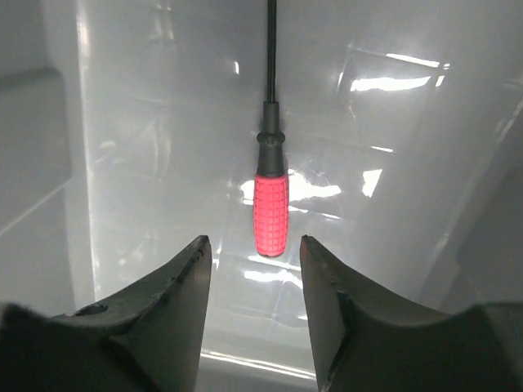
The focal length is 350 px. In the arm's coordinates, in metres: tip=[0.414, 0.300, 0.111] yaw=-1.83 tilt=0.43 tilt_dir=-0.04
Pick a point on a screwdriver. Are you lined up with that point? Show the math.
Screwdriver: at (270, 179)
Spot straight below the gripper: (268, 180)
Gap right in the image ≈ 0.001 m
Gap up in the image ≈ 0.001 m
Image right, in the arm's axes = (cos(yaw), sin(yaw)) = (cos(-1.83), sin(-1.83)) = (-0.256, -0.967)
Image up, in the arm's axes = (-sin(yaw), cos(yaw)) = (0.967, -0.256)
Move = gap right · image right + gap up · image up = 0.001 · (-0.256, -0.967) + 0.001 · (0.967, -0.256) = (0.001, -0.001) m
Goal = tip + move = (0.414, 0.300) + (0.001, -0.001) = (0.415, 0.299) m
Length of the move = √(0.001² + (-0.001)²) = 0.001 m
Lined up (within 0.02 m)? 0.001 < 0.02, so yes
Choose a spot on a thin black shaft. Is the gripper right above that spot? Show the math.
Thin black shaft: at (272, 86)
Spot straight below the gripper: (268, 180)
Gap right in the image ≈ 0.000 m
Gap up in the image ≈ 0.053 m
Image right, in the arm's axes = (cos(yaw), sin(yaw)) = (cos(-1.83), sin(-1.83)) = (-0.256, -0.967)
Image up, in the arm's axes = (-sin(yaw), cos(yaw)) = (0.967, -0.256)
Move = gap right · image right + gap up · image up = 0.000 · (-0.256, -0.967) + 0.053 · (0.967, -0.256) = (0.051, -0.014) m
Goal = tip + move = (0.414, 0.300) + (0.051, -0.014) = (0.465, 0.286) m
Length of the move = √(0.051² + (-0.014)²) = 0.053 m
Lined up (within 0.02 m)? 0.053 ≥ 0.02, so no
